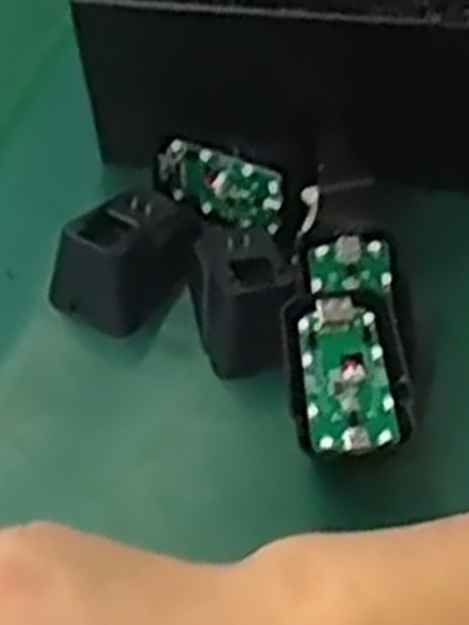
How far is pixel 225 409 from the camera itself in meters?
0.462

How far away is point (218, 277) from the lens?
0.455 meters

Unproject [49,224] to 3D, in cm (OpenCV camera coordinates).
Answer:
(-8.2, -3.8, 51.8)

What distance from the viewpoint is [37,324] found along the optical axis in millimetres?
486

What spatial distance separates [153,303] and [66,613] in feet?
0.743

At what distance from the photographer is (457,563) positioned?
312mm

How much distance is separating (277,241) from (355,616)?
9.40 inches

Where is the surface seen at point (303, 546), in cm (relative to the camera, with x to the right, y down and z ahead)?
(1.9, 6.6, 31.3)

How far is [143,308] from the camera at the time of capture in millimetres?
486

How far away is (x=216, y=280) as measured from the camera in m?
0.456

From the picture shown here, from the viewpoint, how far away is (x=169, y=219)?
1.598 feet

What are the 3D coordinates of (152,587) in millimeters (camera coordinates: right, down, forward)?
(-22, 72, 290)

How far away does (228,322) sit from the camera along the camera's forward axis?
455mm

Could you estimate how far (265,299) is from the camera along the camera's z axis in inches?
17.58

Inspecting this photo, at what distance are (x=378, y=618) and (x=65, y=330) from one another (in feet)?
0.780
